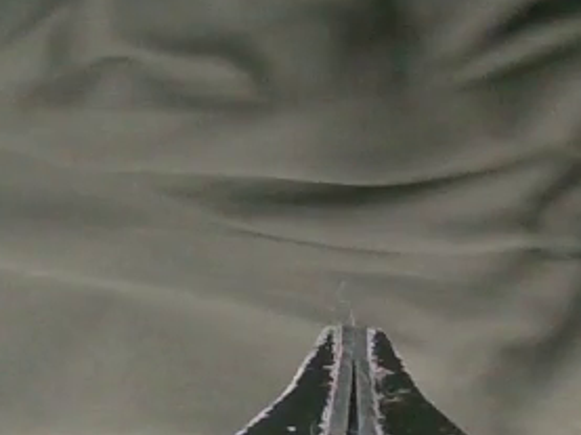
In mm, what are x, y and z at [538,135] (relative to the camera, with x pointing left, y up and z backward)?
(-52, 17, -169)

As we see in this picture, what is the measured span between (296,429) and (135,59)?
108 mm

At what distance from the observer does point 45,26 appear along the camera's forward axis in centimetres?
18.1

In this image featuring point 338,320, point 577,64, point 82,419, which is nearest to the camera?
point 577,64

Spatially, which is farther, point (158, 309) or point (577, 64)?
point (158, 309)

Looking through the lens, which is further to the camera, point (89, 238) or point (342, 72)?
point (89, 238)

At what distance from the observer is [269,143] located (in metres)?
0.180

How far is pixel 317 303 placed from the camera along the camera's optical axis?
204 millimetres

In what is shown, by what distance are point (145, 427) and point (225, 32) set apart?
0.422ft

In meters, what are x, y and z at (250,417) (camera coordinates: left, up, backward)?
(0.011, -0.058, -0.239)

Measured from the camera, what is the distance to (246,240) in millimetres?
199

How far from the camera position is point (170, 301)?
0.215m

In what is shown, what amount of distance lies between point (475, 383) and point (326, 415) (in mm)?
118

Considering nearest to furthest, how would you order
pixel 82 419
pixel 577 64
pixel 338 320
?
pixel 577 64 → pixel 338 320 → pixel 82 419

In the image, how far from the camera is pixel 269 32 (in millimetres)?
174

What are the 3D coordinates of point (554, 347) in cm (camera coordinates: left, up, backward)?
(-6.5, -3.2, -19.5)

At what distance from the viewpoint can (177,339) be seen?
22.5 centimetres

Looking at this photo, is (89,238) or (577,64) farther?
(89,238)

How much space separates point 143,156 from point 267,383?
0.257 ft

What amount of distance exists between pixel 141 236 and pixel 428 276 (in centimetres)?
7.1

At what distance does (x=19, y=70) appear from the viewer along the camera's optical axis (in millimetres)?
188

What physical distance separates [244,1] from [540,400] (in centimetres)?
11.9

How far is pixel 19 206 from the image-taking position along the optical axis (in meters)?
0.211
